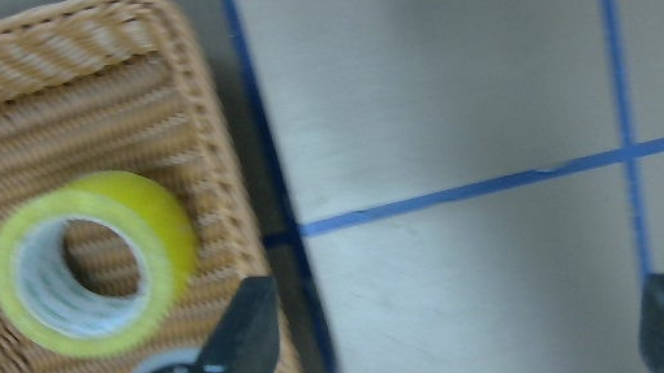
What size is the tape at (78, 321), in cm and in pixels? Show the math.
Real size ≈ 10.9 cm
Opposite edges: (61, 189), (131, 347)
Apparent size = √((131 - 61)² + (347 - 189)²) = 173 px
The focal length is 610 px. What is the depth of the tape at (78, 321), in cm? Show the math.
Distance = focal length · real size / apparent size = 610 · 10.9 / 173 = 38.4 cm
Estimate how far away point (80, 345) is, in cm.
38.2
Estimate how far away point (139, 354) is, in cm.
44.0
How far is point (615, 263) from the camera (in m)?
0.440
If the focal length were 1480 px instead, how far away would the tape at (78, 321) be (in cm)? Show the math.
Distance = focal length · real size / apparent size = 1480 · 10.9 / 173 = 93.2 cm
